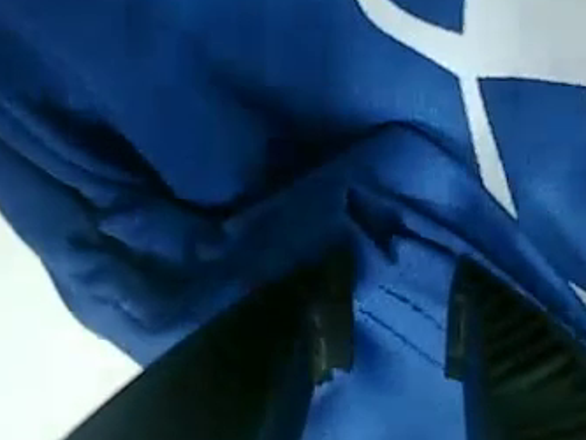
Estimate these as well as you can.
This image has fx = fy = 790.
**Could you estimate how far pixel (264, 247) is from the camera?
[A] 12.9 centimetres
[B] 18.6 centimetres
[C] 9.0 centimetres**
A

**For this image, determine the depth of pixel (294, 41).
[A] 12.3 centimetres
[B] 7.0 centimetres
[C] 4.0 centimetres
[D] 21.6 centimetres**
A

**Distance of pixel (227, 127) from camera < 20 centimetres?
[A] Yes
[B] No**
A

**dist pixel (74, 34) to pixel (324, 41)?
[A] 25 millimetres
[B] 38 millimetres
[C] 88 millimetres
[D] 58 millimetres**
B

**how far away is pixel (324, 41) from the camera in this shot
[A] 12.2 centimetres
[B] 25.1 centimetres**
A

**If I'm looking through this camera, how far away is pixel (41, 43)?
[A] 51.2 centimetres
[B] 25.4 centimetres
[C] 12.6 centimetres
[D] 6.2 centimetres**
C

